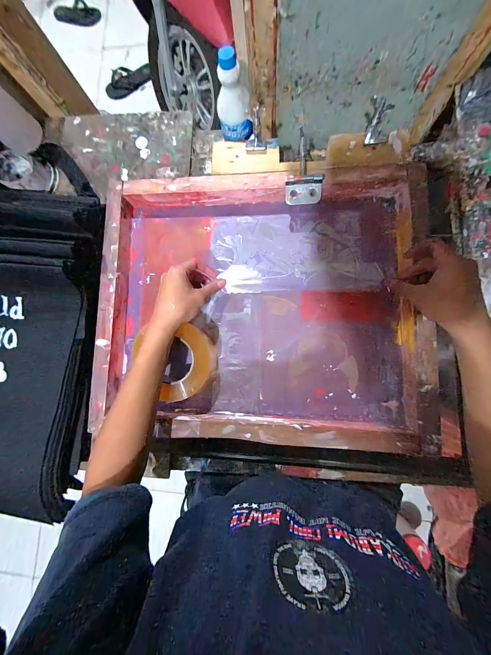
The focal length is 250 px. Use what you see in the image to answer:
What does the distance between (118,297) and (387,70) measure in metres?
0.623

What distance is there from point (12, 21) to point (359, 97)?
0.608 meters

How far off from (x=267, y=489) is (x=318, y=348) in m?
0.251

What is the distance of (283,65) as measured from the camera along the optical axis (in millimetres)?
437

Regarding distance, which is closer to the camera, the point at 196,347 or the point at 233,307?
the point at 196,347

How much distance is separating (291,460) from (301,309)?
26.1 centimetres

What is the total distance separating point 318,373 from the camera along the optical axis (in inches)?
16.94

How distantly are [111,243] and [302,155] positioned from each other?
0.367 m

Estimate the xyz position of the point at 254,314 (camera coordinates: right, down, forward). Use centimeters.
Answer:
(1.5, -2.4, 45.2)

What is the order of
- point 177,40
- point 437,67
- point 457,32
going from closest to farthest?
1. point 457,32
2. point 437,67
3. point 177,40

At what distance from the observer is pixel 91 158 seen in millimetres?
509

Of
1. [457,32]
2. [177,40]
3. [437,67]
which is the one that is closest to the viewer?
[457,32]

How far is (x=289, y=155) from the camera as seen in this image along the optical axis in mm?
489

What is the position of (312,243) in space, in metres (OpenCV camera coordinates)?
(0.122, -0.153, 0.455)

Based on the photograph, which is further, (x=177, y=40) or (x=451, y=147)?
(x=177, y=40)

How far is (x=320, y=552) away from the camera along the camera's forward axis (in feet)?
0.767

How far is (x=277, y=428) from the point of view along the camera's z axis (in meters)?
0.393

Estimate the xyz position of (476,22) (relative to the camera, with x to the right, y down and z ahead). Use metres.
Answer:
(0.346, -0.456, 0.375)

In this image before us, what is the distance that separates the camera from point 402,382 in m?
0.411

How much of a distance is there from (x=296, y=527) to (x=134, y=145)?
0.688 meters

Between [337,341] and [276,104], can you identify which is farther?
[276,104]

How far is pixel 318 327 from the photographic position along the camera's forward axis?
434 millimetres

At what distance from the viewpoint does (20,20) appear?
421 mm
